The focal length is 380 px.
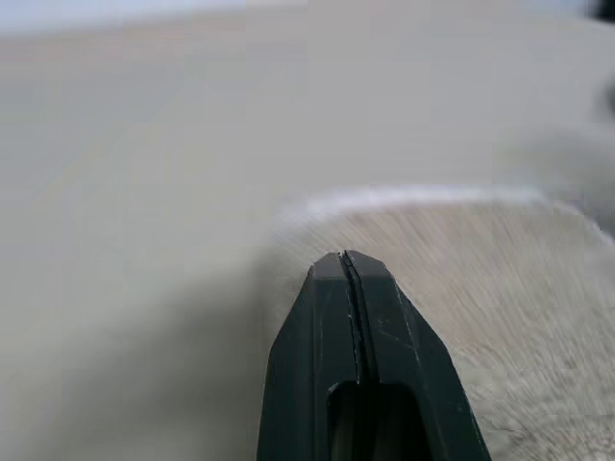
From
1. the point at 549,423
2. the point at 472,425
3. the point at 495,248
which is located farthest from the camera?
the point at 495,248

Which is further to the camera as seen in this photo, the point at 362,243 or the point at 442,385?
the point at 362,243

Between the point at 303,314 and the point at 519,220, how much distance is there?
0.302 ft

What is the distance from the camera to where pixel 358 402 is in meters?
0.060

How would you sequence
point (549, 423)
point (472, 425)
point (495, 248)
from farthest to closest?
point (495, 248), point (549, 423), point (472, 425)

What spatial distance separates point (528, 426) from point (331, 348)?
0.049 meters

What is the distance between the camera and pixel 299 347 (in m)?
0.064

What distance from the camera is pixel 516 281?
107 mm

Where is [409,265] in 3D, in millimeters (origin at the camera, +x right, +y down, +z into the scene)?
(30, 10, 110)

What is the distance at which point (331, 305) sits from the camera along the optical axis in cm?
7.0

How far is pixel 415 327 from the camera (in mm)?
66

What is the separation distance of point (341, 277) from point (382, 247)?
0.042 metres

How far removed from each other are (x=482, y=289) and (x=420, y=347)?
5.1 centimetres

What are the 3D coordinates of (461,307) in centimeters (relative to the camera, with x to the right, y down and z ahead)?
(4.1, 2.0, 10.0)

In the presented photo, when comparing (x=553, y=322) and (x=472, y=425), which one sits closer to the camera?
(x=472, y=425)

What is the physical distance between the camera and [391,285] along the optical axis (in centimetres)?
7.5

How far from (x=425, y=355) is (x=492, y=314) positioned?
1.85 inches

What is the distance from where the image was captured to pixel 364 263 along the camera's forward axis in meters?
0.083

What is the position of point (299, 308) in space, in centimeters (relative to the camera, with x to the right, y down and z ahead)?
(-0.2, 1.5, 7.3)

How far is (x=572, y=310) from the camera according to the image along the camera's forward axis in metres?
0.101

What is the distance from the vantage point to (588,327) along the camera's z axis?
0.317 ft

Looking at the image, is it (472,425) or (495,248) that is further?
(495,248)
